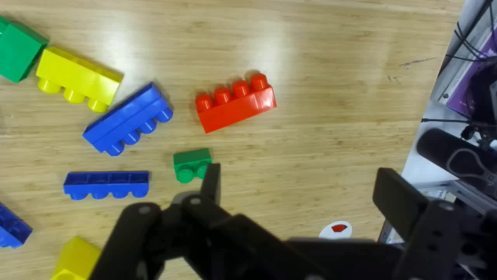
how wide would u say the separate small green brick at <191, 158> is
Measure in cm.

6.2

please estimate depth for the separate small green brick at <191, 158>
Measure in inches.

18.9

